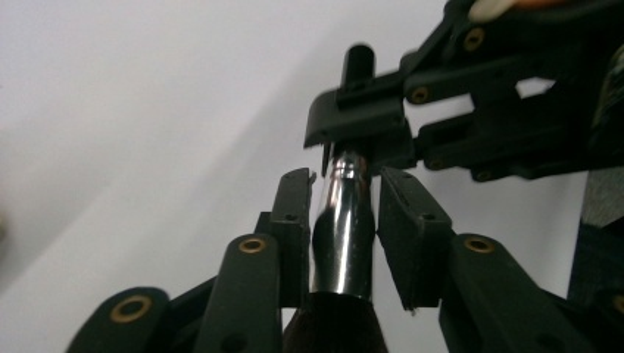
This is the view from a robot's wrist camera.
[INFO] extra depth of the point at (259, 174) over the point at (373, 328): 14.3 centimeters
[INFO] Distance (the point at (91, 247), the point at (373, 328)): 18.1 centimeters
[INFO] the point at (199, 200) camera range: 20.0 centimeters
[INFO] the point at (91, 247) distance from lens: 18.3 centimeters
[INFO] measured depth of the point at (50, 221): 18.8 centimeters
